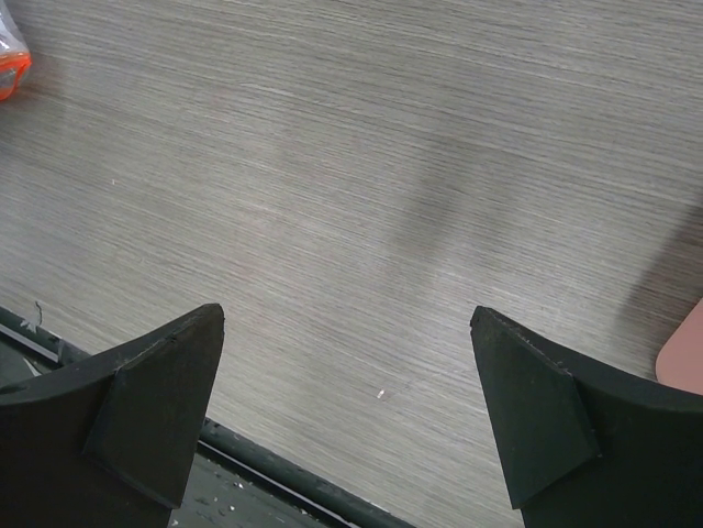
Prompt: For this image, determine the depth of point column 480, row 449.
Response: approximately 305 mm

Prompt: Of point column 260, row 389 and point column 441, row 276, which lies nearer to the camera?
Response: point column 441, row 276

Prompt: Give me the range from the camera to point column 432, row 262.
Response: approximately 290 mm

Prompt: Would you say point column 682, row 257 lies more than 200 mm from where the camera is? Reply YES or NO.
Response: YES

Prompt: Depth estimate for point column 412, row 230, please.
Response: approximately 290 mm

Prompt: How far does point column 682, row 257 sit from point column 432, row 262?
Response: approximately 143 mm

